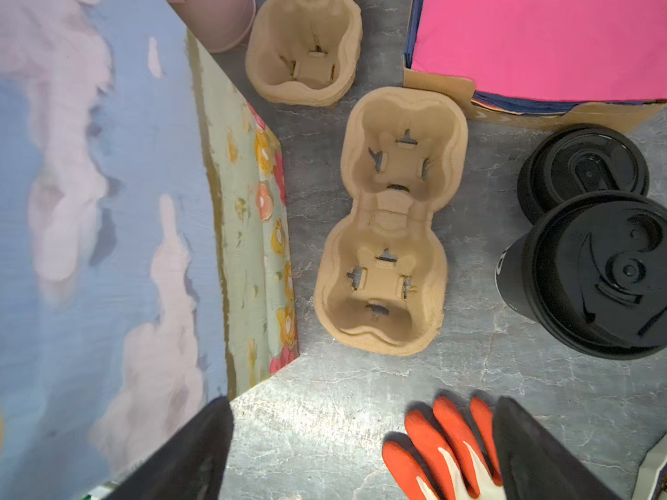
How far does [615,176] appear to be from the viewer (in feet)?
0.712

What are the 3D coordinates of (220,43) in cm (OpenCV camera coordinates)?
(-12.5, -21.8, 35.0)

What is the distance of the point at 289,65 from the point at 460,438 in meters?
0.366

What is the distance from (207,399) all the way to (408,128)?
25.6 centimetres

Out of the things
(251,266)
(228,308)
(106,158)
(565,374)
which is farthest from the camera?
(565,374)

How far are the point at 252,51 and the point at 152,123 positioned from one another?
0.622 feet

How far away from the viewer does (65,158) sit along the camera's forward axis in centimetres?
10.8

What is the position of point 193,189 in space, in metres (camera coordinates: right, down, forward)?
(-0.074, -0.031, 0.170)

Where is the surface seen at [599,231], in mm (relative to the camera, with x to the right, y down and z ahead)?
(143, -9, 151)

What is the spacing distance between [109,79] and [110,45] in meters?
0.015

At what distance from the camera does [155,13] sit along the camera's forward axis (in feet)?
0.519

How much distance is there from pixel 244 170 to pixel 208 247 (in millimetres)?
79

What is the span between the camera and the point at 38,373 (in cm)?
9.4

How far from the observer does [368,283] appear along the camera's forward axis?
0.965ft

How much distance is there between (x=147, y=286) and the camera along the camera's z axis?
13.3 centimetres

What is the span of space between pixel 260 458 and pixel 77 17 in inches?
12.59

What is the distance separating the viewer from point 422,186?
28.9cm

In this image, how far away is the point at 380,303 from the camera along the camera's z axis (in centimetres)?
28.5

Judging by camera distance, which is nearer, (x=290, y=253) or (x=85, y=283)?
(x=85, y=283)

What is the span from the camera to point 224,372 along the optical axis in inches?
7.20

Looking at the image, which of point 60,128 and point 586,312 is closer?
point 60,128

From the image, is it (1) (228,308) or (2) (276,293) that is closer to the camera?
(1) (228,308)

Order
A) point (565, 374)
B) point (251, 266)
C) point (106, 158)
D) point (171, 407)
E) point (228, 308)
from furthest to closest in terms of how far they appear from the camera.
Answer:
point (565, 374) > point (251, 266) > point (228, 308) > point (171, 407) > point (106, 158)
